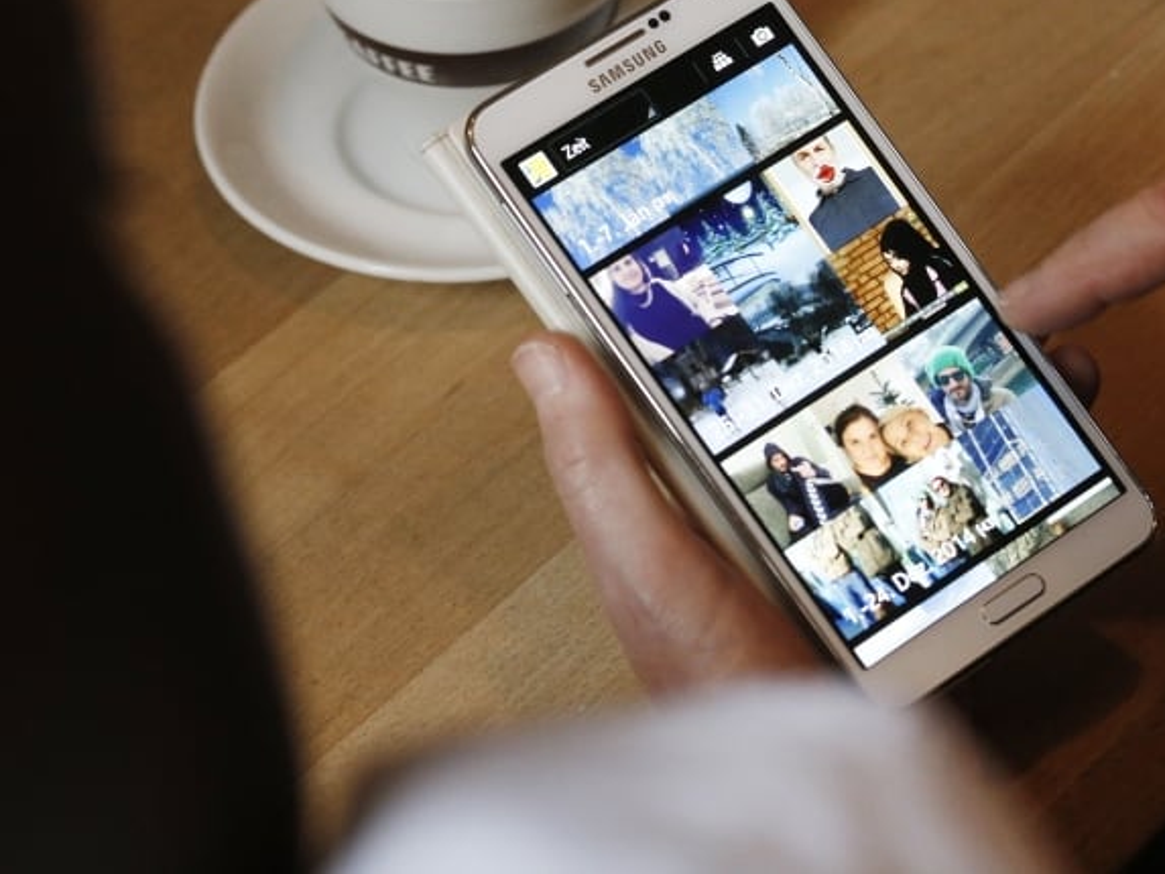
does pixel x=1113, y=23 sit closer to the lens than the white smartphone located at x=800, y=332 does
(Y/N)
N

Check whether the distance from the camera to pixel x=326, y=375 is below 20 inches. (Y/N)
N

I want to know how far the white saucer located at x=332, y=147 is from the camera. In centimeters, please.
~64.7 centimeters

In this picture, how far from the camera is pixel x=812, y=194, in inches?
~22.6 inches

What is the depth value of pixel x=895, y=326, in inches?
~22.5 inches

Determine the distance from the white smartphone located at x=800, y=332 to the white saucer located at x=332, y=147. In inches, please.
~5.9 inches

